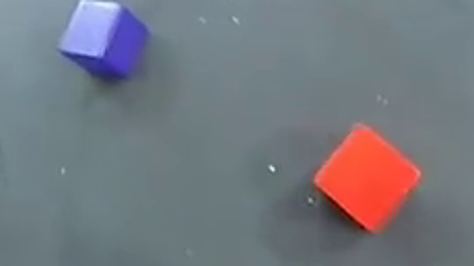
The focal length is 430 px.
Give your best guess for how wide the red cube at pixel x=369, y=178 is. In millimeters, please.
33 millimeters
Depth estimate for the red cube at pixel x=369, y=178, please. In millimeters, please.
162 millimeters
